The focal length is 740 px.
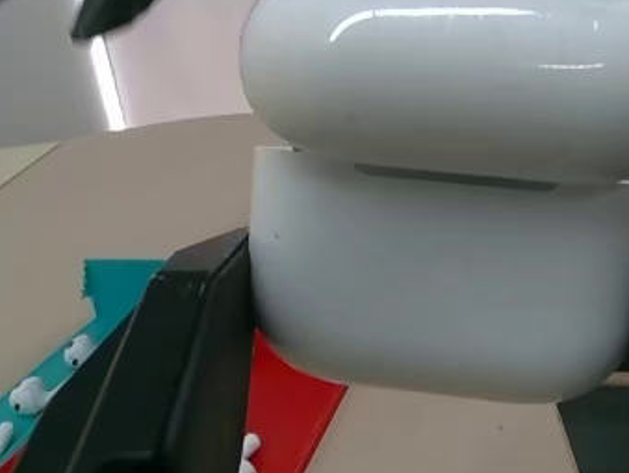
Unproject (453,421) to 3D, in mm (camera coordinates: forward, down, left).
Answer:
(250, 64, -48)

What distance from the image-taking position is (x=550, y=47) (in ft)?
0.233

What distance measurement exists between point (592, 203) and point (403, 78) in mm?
27

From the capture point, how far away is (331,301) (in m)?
0.090

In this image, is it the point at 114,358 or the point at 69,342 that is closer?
the point at 114,358

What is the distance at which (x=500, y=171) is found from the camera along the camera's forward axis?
7.9 centimetres

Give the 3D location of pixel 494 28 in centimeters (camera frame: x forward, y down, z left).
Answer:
(7.2, -2.1, -1.8)

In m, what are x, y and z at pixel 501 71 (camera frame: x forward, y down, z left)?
(0.072, -0.017, -0.019)

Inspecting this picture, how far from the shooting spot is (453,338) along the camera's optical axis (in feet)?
0.285

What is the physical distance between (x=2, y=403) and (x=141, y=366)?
26.5cm

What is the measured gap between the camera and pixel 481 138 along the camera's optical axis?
0.075 metres

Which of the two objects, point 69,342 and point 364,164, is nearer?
point 364,164

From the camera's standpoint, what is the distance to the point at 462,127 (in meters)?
0.075

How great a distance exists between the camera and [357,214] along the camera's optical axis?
0.087 metres

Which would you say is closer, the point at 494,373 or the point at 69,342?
the point at 494,373

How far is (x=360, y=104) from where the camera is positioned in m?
0.076

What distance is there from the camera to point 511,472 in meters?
0.223

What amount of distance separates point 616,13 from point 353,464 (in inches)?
7.67

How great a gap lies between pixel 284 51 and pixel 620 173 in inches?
1.51
